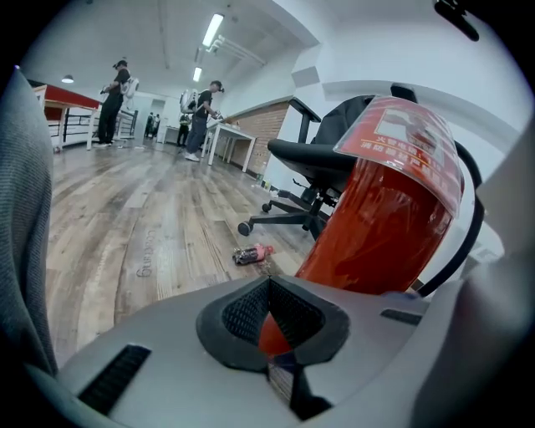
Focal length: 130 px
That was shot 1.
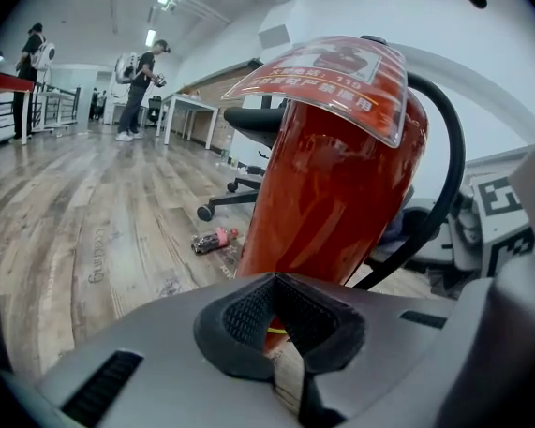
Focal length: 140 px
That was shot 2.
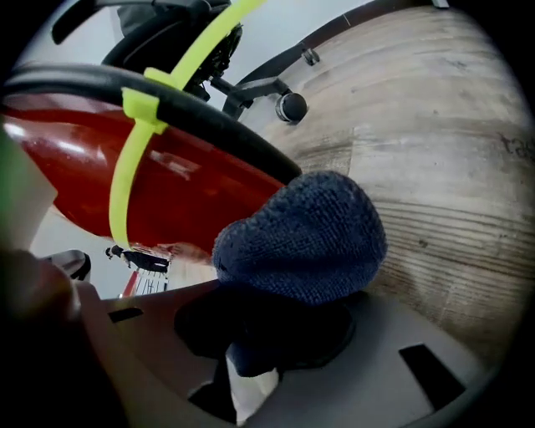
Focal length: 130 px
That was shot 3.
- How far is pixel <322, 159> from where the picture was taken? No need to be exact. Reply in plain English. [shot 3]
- Pixel <322, 159> lies at roughly 0.16 m from the camera.
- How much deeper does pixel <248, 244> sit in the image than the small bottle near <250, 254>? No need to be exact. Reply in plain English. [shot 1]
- The distance from the camera to pixel <248, 244> minus the distance to the small bottle near <250, 254> comes out to 0.12 m.
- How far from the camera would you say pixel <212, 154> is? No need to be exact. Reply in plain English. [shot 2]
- Pixel <212, 154> sits 1.92 m from the camera.
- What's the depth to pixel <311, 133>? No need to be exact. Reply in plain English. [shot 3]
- The z-distance from the camera to pixel <311, 133> is 0.19 m.
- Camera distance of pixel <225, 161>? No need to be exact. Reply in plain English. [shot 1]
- Pixel <225, 161> lies at roughly 3.30 m from the camera.
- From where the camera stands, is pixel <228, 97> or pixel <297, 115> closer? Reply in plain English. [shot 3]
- Between pixel <228, 97> and pixel <297, 115>, the one more in the foreground is pixel <297, 115>.
